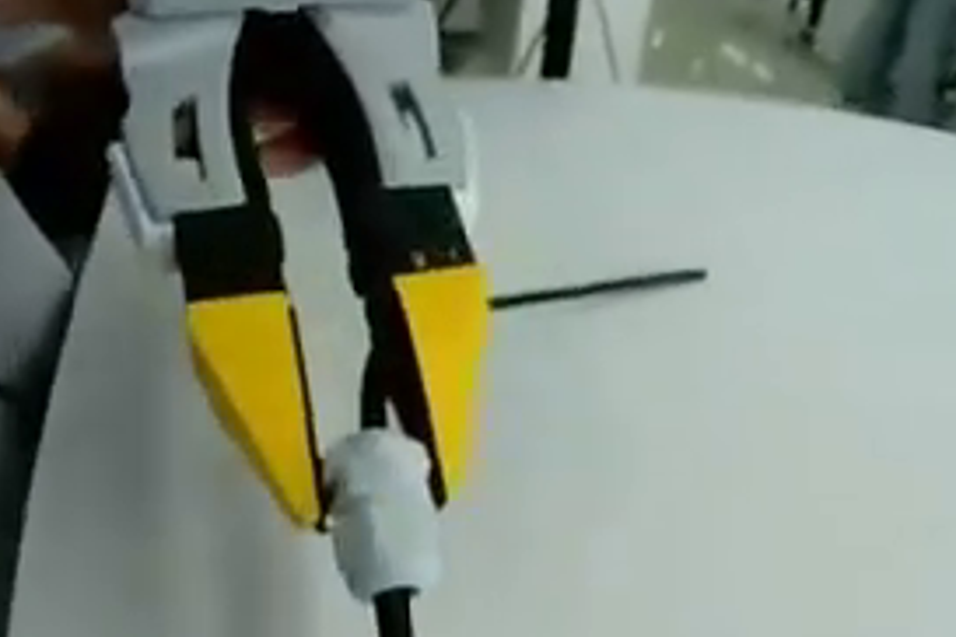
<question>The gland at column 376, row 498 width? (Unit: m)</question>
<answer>Best guess: 0.021 meters.</answer>
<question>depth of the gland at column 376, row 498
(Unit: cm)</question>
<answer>The camera is 13.6 centimeters from the gland at column 376, row 498.</answer>
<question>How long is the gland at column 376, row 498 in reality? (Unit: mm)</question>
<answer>Looks like 32 millimeters.</answer>
